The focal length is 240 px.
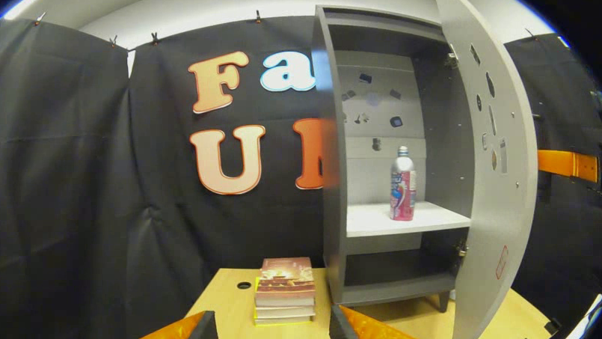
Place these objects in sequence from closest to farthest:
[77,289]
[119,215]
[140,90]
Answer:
[77,289], [119,215], [140,90]

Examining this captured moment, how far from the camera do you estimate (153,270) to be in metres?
0.817

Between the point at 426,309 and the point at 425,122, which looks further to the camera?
the point at 425,122

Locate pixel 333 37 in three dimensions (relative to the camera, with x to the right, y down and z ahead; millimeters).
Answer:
(113, -467, 630)

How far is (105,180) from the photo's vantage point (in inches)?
27.54

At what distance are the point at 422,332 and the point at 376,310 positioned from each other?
0.182 m

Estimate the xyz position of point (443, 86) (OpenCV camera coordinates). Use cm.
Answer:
(44.8, -30.9, 60.7)

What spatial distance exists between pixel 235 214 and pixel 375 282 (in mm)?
655

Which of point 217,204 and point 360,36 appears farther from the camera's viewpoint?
point 217,204

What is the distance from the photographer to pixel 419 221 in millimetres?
534

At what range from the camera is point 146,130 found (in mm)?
919

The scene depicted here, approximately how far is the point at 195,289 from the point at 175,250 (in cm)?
26.9

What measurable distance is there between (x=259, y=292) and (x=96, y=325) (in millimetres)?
688

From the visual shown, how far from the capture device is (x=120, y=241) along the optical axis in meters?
0.703

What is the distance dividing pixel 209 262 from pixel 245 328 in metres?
0.555

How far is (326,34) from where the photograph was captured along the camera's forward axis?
468 millimetres

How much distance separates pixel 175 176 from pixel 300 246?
0.669 metres

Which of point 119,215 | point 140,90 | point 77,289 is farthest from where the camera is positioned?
point 140,90

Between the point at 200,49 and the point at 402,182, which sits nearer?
the point at 402,182

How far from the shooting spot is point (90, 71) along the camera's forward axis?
648mm

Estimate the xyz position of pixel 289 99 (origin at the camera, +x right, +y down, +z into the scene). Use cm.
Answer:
(-4.3, -34.3, 98.4)

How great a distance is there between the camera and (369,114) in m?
0.801

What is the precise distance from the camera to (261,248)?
0.985 meters
